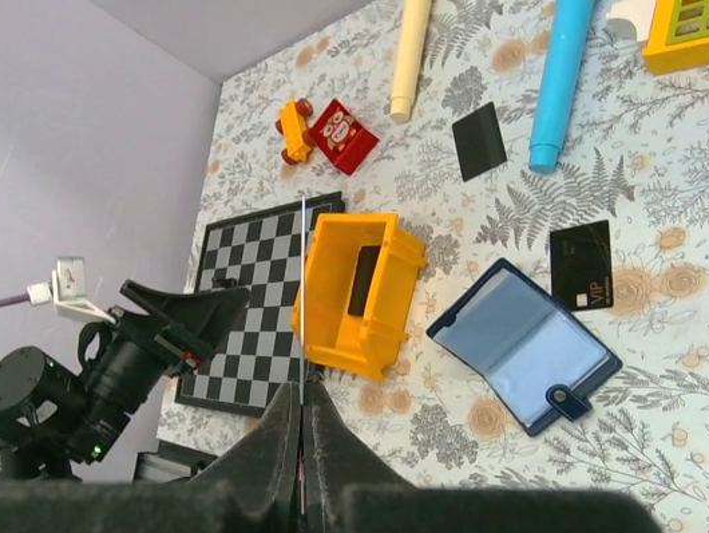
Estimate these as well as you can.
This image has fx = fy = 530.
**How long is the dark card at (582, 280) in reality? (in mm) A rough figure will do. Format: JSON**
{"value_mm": 82}

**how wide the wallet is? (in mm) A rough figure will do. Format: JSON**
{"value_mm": 103}

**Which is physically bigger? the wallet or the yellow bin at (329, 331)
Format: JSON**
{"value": "yellow bin"}

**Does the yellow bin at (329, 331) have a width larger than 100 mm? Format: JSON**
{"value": true}

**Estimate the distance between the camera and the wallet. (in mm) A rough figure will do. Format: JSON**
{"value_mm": 503}

